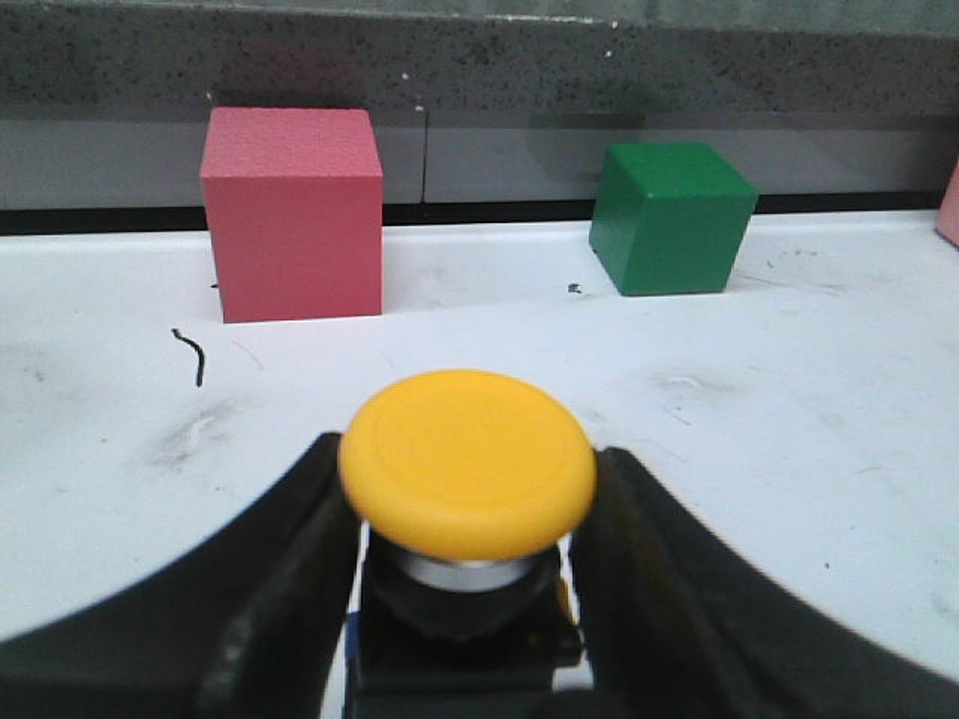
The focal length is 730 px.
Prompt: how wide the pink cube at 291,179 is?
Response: 0.058 meters

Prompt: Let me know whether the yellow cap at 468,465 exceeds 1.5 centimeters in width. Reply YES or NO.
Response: YES

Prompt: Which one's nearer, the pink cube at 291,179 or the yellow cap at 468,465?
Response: The yellow cap

